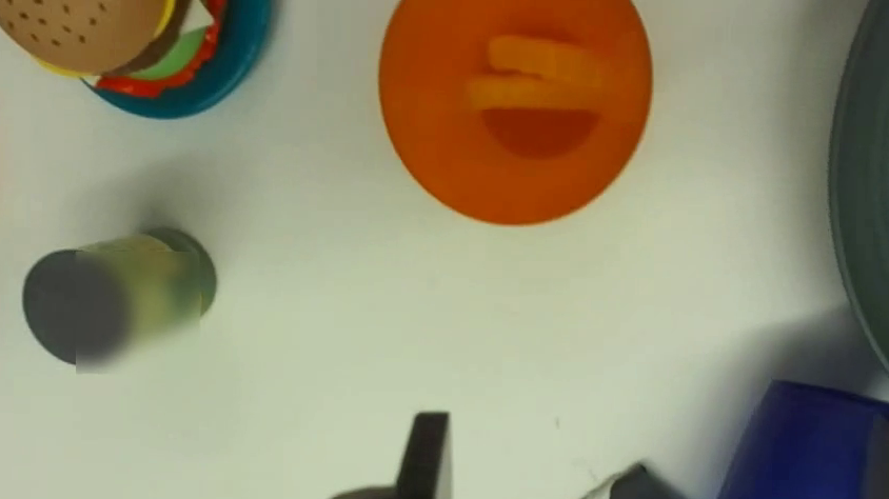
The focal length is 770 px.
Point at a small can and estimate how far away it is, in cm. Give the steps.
Pixel: (116, 291)
Opposite edges: (108, 241), (132, 346)
Apparent size = sqrt((132 - 108)^2 + (346 - 241)^2) = 108 px
Actual size: about 4.1 cm
Distance = focal length * actual size / apparent size = 770 * 4.1 / 108 = 29.2 cm
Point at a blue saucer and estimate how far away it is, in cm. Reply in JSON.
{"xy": [191, 98], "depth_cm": 30.3}
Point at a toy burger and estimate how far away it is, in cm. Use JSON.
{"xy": [139, 24], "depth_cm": 25.7}
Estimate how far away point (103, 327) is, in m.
0.280
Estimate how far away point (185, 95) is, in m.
0.303
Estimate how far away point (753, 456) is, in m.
0.286
